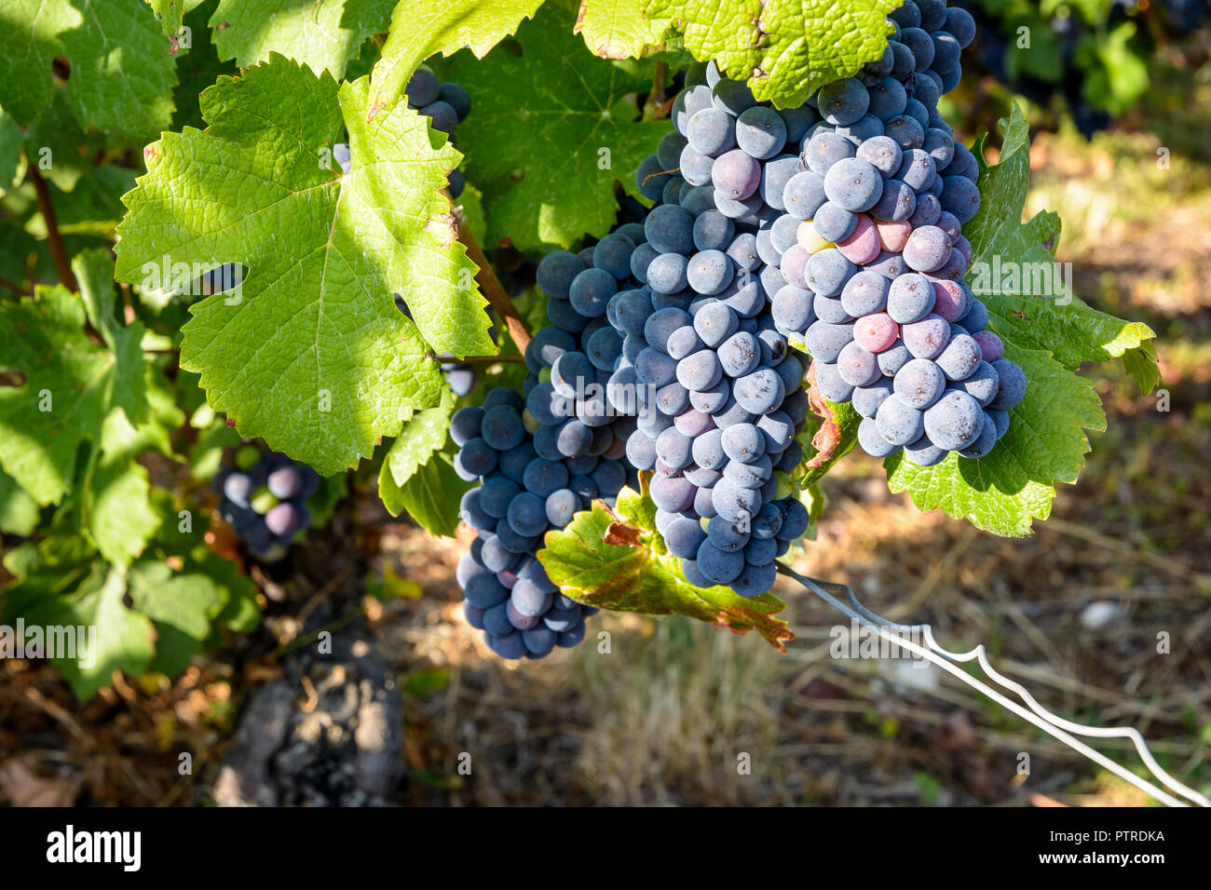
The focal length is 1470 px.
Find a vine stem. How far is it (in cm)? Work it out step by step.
Position in the image: (495, 290)
Endpoints: (459, 224), (524, 350)
Apparent size = √((524 − 459)² + (350 − 224)²) = 142 px
Physical size ≈ 4.5 cm
Distance from the camera = focal length × physical size / apparent size = 1470 × 4.5 / 142 = 46.6 cm
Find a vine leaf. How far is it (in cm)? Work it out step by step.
Position in the image: (1048, 371)
Endpoints: (1008, 532), (1018, 111)
Apparent size = √((1018 − 1008)² + (532 − 111)²) = 421 px
Physical size ≈ 12.3 cm
Distance from the camera = focal length × physical size / apparent size = 1470 × 12.3 / 421 = 42.9 cm
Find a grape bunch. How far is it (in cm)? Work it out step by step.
Position in the image: (706, 341)
Endpoints: (691, 68), (725, 584)
Apparent size = √((725 − 691)² + (584 − 68)²) = 517 px
Physical size ≈ 14.8 cm
Distance from the camera = focal length × physical size / apparent size = 1470 × 14.8 / 517 = 42.1 cm
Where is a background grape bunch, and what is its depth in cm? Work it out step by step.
Position in the image: (541, 464)
Endpoints: (501, 653), (604, 238)
Apparent size = √((604 − 501)² + (653 − 238)²) = 428 px
Physical size ≈ 13.8 cm
Distance from the camera = focal length × physical size / apparent size = 1470 × 13.8 / 428 = 47.4 cm
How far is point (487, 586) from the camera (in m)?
0.50
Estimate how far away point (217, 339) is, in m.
0.42
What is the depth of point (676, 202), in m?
0.43
